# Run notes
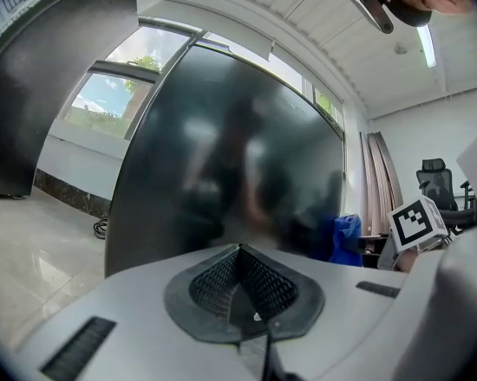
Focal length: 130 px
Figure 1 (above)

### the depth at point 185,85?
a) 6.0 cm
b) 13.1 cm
b

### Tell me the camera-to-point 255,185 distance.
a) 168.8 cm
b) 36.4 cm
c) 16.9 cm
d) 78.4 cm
c

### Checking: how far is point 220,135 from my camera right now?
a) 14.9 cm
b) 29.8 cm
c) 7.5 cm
a

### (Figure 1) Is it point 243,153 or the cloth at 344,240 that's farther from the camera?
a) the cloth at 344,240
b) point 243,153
a

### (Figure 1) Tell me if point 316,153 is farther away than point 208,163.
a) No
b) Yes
b

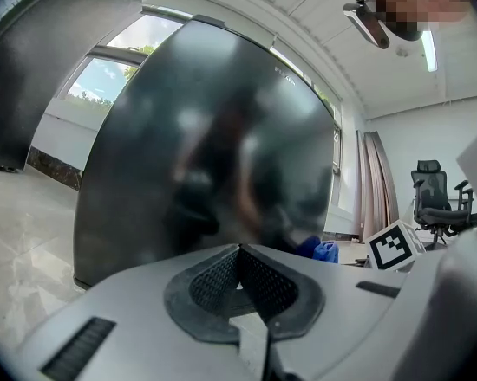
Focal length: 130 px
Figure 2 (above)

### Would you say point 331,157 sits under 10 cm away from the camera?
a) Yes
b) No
b

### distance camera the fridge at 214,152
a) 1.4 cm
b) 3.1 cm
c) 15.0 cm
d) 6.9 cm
c

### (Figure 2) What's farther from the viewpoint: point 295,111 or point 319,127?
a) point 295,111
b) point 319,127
b

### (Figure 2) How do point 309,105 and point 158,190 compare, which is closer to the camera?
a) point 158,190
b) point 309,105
a

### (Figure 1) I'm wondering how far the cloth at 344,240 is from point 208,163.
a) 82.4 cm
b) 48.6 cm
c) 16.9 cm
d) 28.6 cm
d

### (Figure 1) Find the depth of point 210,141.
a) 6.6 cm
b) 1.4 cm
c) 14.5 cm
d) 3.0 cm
c

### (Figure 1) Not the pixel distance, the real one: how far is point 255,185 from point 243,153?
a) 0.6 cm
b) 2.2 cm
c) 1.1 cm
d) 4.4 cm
d

